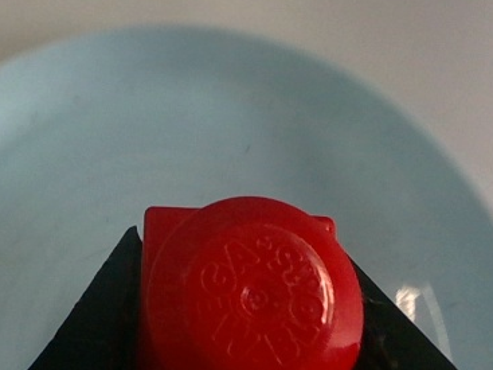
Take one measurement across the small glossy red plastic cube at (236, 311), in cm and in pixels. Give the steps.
Actual size ≈ 3.0 cm
Edges: (142, 305), (362, 319)
Size in pixels = √((362 - 142)² + (319 - 305)²) = 220 px
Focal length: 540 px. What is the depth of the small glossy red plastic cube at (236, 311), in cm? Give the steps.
Distance = focal length × actual size / size in pixels = 540 × 3.0 / 220 = 7.4 cm
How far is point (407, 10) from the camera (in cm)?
21.1
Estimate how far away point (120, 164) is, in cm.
17.7
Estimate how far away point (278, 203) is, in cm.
7.9
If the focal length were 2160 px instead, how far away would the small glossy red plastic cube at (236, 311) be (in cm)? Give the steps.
Distance = focal length × actual size / size in pixels = 2160 × 3.0 / 220 = 29.5 cm
